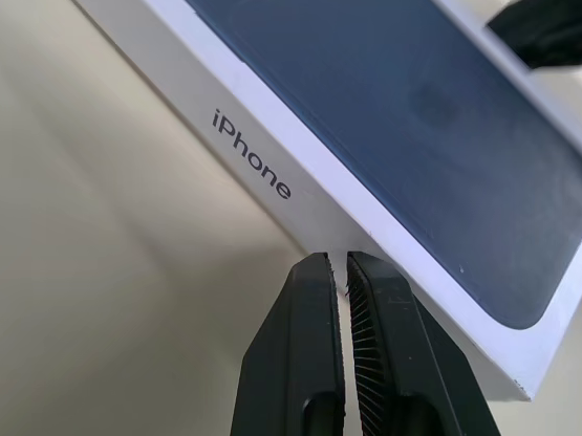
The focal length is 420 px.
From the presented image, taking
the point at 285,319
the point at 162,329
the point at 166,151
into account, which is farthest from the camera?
the point at 166,151

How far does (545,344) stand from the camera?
0.098 metres

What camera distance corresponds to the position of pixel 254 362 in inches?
2.51

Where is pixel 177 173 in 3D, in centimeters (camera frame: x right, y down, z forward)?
(-3.2, -1.3, 11.8)

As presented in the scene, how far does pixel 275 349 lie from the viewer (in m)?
0.065

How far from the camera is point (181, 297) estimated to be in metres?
0.103

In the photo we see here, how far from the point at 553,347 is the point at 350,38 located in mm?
99

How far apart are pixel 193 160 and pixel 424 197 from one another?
66 millimetres

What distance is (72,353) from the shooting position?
0.087 m

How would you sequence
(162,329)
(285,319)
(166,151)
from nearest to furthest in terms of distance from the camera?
(285,319) → (162,329) → (166,151)

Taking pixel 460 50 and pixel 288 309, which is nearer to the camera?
pixel 288 309

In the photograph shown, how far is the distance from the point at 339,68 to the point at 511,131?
0.060 meters

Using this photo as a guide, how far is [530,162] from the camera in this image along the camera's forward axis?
0.125 meters

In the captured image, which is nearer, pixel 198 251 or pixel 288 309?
pixel 288 309

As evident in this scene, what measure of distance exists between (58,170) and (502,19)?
0.157 metres

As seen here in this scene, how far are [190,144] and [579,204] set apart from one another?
121 mm

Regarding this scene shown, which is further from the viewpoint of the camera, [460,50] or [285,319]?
[460,50]

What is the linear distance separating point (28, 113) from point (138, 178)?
3.1cm

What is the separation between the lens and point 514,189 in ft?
0.386

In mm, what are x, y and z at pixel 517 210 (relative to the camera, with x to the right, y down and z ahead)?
(64, -2, 114)

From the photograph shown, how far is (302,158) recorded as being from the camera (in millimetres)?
96

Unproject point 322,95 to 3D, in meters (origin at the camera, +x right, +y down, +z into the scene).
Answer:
(0.008, -0.031, 0.106)

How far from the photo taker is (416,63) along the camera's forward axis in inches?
4.97
